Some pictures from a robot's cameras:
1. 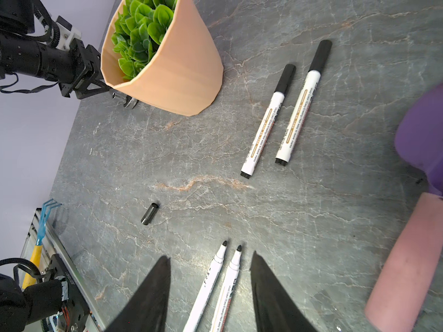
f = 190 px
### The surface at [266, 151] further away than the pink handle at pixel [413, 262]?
yes

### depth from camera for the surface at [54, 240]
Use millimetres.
461 millimetres

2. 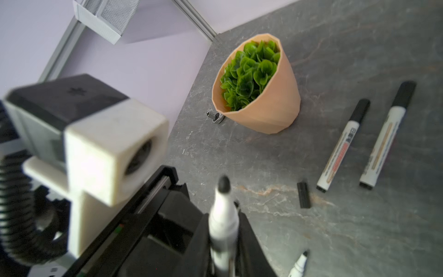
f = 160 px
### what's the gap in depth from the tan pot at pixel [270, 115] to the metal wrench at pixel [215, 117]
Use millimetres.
202 millimetres

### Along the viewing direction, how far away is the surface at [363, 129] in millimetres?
218 millimetres

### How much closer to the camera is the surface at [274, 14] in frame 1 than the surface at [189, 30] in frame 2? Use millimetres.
411 millimetres

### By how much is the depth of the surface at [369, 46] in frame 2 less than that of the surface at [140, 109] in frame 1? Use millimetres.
127 millimetres

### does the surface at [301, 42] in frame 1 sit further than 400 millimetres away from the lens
no

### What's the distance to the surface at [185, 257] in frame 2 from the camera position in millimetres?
61 millimetres

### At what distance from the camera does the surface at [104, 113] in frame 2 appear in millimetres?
57 millimetres

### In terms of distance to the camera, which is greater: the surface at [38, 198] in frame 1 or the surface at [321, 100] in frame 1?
the surface at [38, 198] in frame 1

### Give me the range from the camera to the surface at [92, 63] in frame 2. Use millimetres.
504 millimetres

